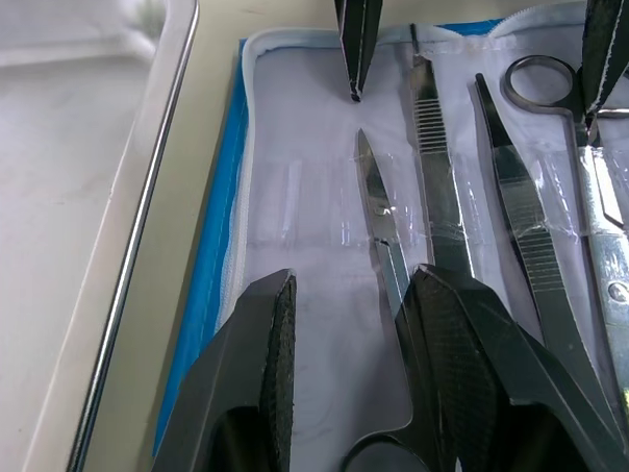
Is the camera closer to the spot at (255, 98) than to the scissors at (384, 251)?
No
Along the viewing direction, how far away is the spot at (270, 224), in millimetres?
Approximately 117 mm
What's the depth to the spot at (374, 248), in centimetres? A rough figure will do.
Approximately 11 cm
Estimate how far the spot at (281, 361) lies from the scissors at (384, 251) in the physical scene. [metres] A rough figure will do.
Approximately 0.05 m
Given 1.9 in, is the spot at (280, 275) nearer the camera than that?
No
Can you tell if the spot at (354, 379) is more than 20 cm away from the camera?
No
